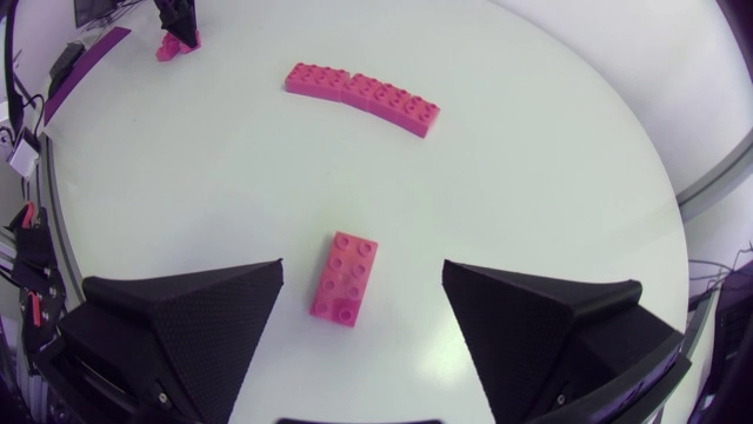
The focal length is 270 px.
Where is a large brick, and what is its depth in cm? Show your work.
Position in the image: (344, 277)
Edge pixels: (330, 321), (356, 237)
Apparent span = √((356 - 330)² + (321 - 237)²) = 88 px
Physical span ≈ 6.0 cm
Distance from the camera = focal length × physical span / apparent span = 270 × 6.0 / 88 = 18.4 cm
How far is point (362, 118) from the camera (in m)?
0.258
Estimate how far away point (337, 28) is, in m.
0.333
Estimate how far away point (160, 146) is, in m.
0.232
